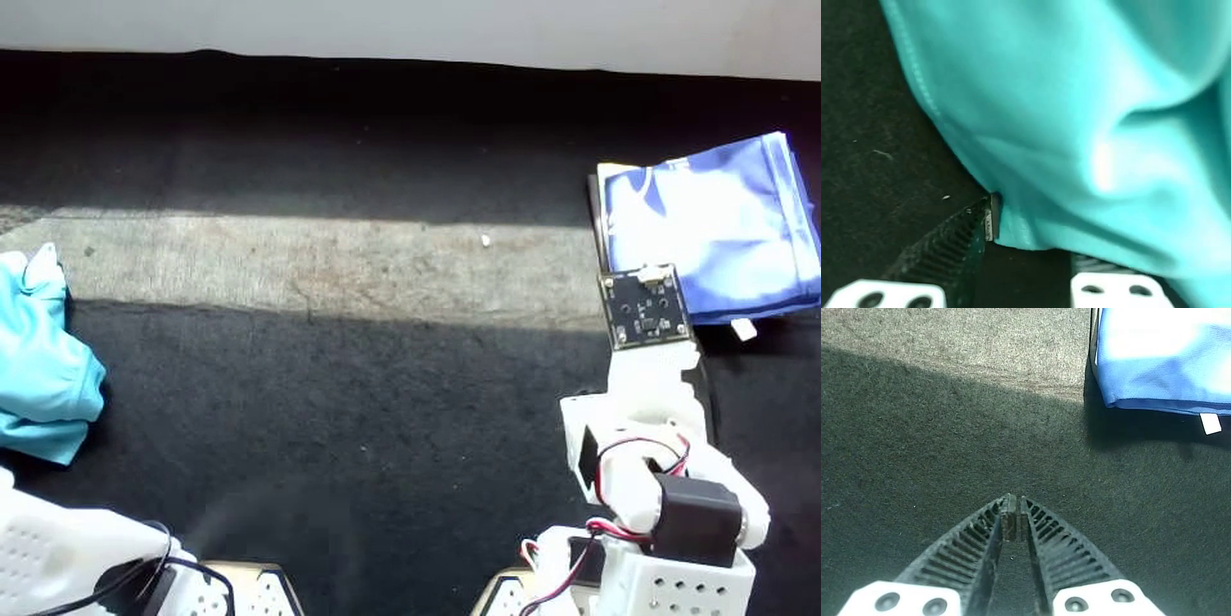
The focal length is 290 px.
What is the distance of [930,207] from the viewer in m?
0.131

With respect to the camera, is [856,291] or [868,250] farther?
[868,250]

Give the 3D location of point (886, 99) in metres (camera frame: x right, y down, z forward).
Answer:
(-0.057, -0.022, 0.126)

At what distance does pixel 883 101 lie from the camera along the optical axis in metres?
0.127

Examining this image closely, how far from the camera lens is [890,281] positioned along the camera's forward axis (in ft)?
0.251

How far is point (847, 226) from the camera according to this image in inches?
5.53

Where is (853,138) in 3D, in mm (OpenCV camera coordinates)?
(-75, -5, 132)

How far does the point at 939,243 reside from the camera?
0.092 m

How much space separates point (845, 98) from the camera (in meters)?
0.130

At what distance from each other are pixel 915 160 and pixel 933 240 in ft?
0.155

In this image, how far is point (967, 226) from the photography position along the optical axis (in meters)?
0.102

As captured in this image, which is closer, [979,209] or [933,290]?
[933,290]

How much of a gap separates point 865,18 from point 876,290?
0.350 ft

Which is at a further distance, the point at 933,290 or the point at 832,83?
the point at 832,83

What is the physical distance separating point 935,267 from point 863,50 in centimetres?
9.6

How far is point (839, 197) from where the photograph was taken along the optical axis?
0.139 metres

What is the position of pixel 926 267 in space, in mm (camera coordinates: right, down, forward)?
(-26, 34, 84)

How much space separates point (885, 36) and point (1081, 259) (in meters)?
0.115

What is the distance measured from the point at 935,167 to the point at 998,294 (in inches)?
2.63

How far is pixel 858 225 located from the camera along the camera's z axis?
5.47 inches
